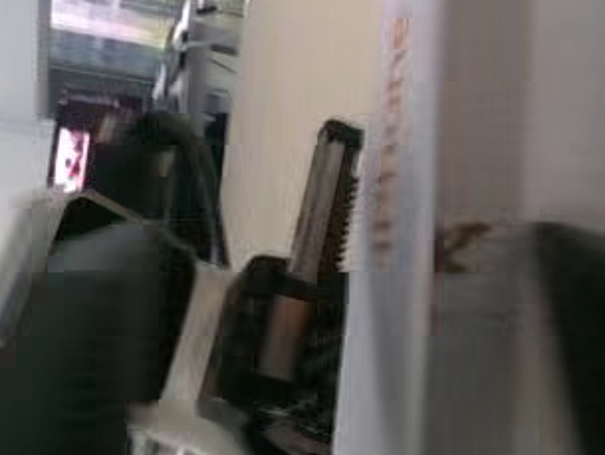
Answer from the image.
### Where along the depth axis is the surface at column 544, row 314, counting from the camera in cm? Number only.
9.6

### Report the depth value at the surface at column 594, row 213. Give it in cm. Number only.
10.3

### depth from camera for the surface at column 592, row 221
Give it in cm. Number only.
10.3

